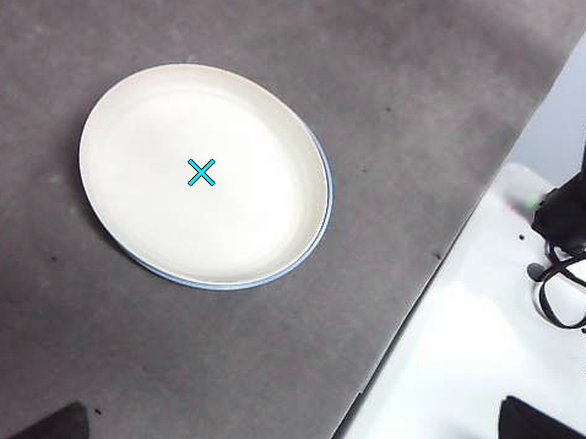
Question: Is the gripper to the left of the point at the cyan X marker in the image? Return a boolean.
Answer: false

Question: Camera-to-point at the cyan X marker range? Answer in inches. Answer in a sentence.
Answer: It's about 19.0 in away.

